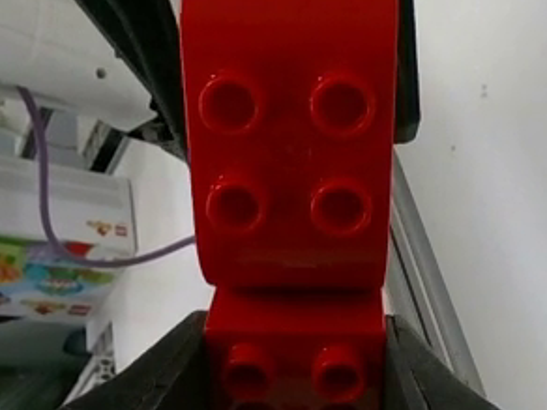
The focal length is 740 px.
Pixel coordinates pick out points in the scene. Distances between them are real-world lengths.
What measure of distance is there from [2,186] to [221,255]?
0.840 metres

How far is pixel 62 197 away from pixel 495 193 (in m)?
0.642

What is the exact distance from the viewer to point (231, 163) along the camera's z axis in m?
0.114

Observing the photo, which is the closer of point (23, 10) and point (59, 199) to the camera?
point (23, 10)

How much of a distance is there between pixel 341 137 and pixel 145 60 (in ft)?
0.198

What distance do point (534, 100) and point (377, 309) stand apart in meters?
0.323

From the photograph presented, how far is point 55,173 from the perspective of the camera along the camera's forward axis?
955 millimetres

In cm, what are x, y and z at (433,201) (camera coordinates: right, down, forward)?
(10.4, -0.2, 47.3)

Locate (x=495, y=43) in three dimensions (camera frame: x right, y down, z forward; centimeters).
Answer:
(13.7, -9.9, 44.9)

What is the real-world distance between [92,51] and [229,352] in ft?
1.351

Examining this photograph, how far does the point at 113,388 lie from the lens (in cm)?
10.1

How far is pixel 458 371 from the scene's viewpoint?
1.408 feet

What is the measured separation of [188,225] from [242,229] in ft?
2.311

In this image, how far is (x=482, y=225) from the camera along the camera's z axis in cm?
43.1

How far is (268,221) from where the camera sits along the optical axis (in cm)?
11.8

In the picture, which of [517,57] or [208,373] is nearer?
[208,373]

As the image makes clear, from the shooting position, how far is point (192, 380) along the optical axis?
11.6cm

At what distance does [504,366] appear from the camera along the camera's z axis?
15.61 inches

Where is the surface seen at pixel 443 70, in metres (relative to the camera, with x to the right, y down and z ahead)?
(0.114, -0.090, 0.489)

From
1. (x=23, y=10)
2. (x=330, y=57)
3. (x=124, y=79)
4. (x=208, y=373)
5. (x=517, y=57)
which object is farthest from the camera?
(x=124, y=79)

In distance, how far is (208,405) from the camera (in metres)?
0.130

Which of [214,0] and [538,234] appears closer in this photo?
[214,0]

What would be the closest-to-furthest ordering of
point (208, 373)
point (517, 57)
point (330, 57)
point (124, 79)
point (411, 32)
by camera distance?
point (330, 57) → point (208, 373) → point (411, 32) → point (517, 57) → point (124, 79)
